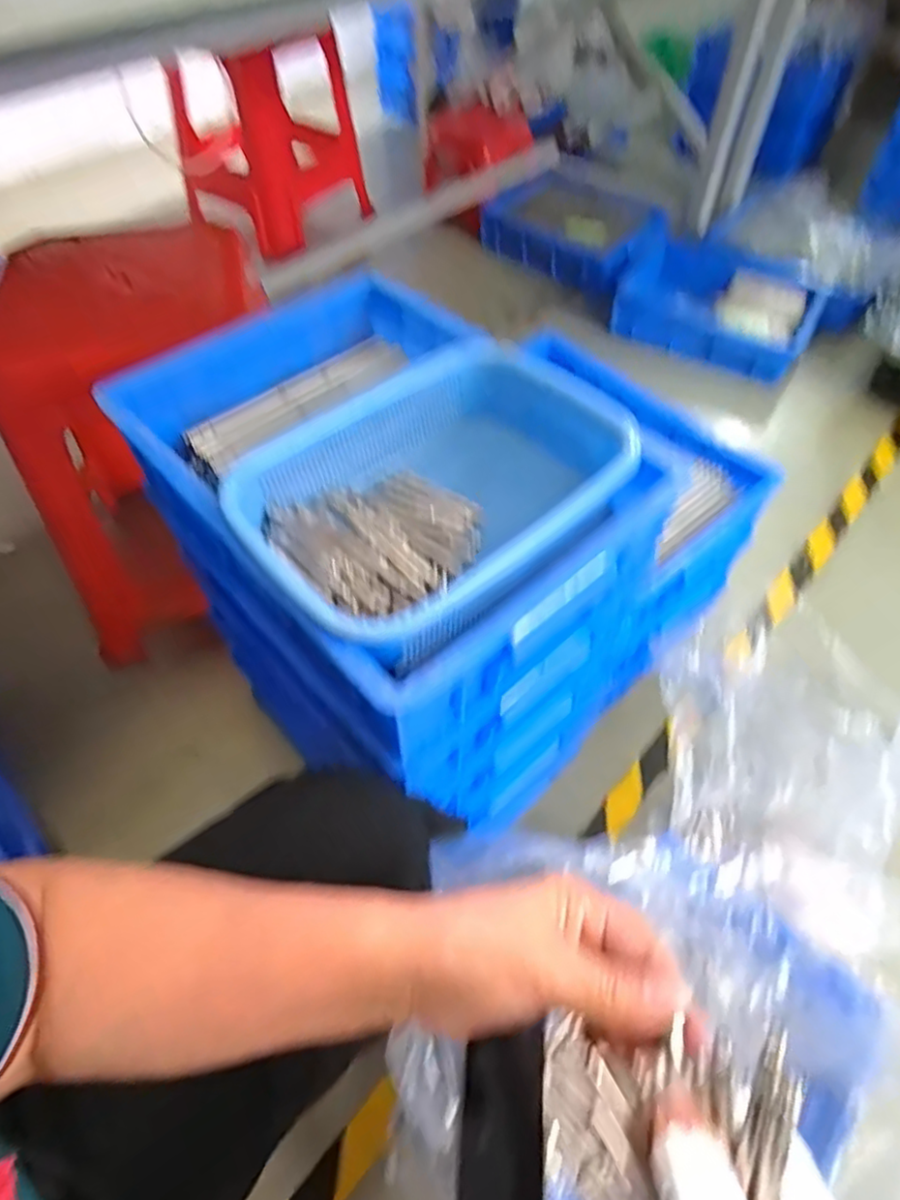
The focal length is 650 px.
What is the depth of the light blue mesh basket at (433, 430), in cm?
53.0
